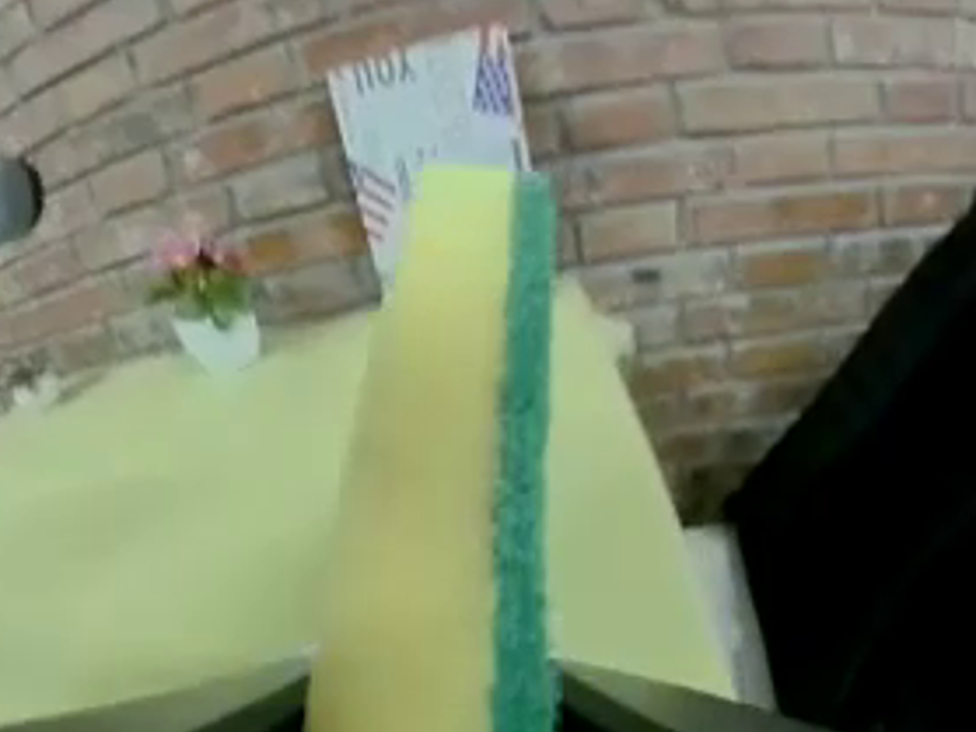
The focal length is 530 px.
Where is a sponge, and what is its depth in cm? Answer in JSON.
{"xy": [432, 719], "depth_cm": 7.5}
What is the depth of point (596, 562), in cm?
23.9
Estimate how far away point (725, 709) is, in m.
0.071
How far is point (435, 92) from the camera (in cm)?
42.8
